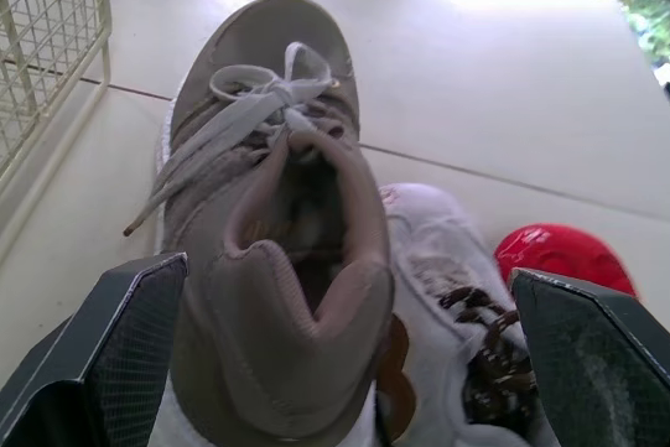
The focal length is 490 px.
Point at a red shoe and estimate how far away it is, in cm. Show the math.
Location: (562, 250)
Opposite edges: (497, 247), (620, 263)
Span in pixels = √((620 - 497)² + (263 - 247)²) = 124 px
Physical span ≈ 5.7 cm
Distance from the camera = focal length × physical span / span in pixels = 490 × 5.7 / 124 = 22.5 cm
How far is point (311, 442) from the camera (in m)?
0.122
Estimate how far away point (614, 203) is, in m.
0.297
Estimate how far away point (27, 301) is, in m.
0.202
